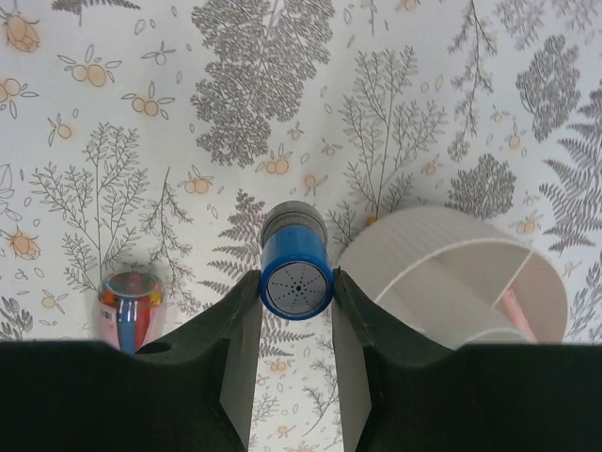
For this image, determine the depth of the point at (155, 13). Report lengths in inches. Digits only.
8.9
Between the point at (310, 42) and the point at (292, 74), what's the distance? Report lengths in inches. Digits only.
0.9
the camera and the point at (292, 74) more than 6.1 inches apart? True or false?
true
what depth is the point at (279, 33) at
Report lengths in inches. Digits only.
9.5
